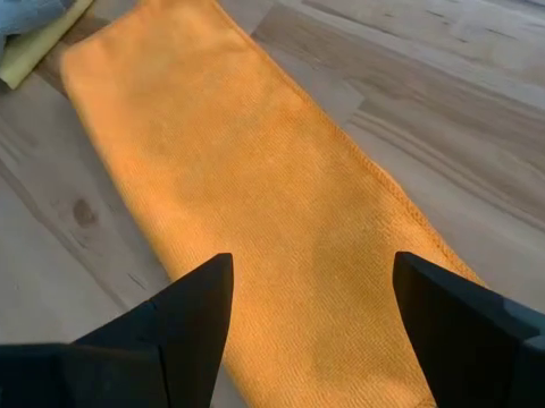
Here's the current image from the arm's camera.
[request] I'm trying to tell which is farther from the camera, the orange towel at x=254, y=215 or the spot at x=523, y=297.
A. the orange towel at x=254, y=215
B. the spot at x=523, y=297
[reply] A
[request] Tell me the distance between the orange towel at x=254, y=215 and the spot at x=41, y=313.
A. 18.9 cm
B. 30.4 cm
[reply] A
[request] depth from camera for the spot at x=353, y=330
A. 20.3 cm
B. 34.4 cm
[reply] A
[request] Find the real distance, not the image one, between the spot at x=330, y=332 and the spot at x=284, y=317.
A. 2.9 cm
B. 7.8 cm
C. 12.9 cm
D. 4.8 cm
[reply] A
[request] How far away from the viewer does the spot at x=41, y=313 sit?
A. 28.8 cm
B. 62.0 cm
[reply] A
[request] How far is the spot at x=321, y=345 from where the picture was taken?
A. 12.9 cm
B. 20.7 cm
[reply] B
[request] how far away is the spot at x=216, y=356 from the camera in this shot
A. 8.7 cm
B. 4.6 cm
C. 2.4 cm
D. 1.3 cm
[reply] A
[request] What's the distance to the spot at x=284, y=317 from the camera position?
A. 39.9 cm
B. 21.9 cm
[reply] B
